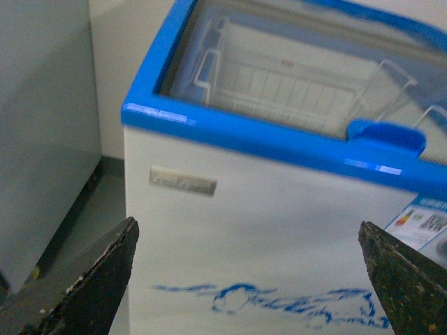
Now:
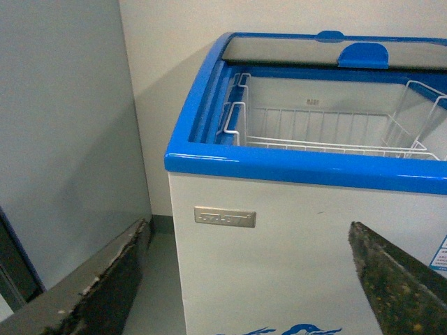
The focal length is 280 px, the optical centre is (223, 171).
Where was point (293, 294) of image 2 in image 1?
[240, 259]
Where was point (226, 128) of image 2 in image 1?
[197, 79]
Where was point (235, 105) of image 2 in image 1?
[208, 53]
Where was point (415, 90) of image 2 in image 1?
[386, 71]
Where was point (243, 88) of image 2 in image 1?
[219, 35]
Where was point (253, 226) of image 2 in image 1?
[212, 195]
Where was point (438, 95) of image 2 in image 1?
[407, 80]
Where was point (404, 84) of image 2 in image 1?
[378, 62]
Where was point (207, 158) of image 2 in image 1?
[172, 118]
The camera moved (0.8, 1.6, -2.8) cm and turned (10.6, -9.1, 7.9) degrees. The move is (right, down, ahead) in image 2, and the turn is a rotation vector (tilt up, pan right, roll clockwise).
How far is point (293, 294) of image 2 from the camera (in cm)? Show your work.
In image 1: (240, 259)
Lens distortion: small
Without the rotation = (240, 259) rotated by (-10.6, 9.1, -7.9) degrees = (306, 317)
Disparity in y = 317 - 294 = 23 px
Pixels from centre = 317 - 171 = 146 px
Depth = (focal length * move down - pixels from centre * move ahead) / disparity = (280 * 1.6 - 146 * (-2.8)) / 23 = (448 - (-408.8)) / 23 = 856.8 / 23 = 37.3 cm
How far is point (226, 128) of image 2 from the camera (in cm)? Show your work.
In image 1: (197, 79)
Lens distortion: small
Without the rotation = (197, 79) rotated by (-10.6, 9.1, -7.9) degrees = (233, 135)
Disparity in x = 233 - 226 = 7 px, too small to triangulate
Estimated depth: about 42.1 cm
